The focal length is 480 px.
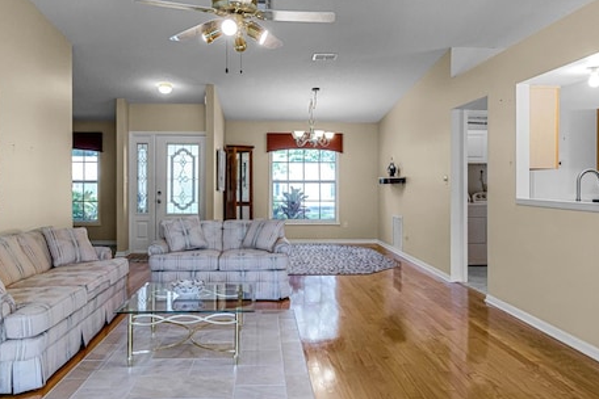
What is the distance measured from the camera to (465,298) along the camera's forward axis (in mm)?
5283

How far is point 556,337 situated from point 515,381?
43.1 inches

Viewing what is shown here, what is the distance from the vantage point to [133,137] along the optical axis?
321 inches

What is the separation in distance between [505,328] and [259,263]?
2.39 m

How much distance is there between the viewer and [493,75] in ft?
16.2

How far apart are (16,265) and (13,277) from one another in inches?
5.0

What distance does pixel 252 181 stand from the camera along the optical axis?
959cm

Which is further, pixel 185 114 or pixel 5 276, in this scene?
pixel 185 114

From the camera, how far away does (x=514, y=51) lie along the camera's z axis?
4.50 meters

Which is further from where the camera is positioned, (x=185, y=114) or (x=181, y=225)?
(x=185, y=114)

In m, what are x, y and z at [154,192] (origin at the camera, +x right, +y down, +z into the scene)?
(-2.49, -0.13, 8.22)

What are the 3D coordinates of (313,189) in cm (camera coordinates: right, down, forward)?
(28, -21, 993)

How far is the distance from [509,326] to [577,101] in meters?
2.67

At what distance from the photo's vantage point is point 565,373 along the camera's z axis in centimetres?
327

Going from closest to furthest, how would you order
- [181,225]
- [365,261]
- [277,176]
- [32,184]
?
[32,184], [181,225], [365,261], [277,176]

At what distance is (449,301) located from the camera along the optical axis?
516cm

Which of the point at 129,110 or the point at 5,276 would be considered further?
the point at 129,110

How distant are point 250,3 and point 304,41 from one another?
2.89 meters

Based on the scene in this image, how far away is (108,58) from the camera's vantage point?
605 cm

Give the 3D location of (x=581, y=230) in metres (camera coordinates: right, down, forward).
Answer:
(2.12, 0.23, 3.72)

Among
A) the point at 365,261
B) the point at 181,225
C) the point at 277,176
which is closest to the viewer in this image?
the point at 181,225

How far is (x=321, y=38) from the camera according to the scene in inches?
216

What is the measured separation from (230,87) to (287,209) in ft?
10.7
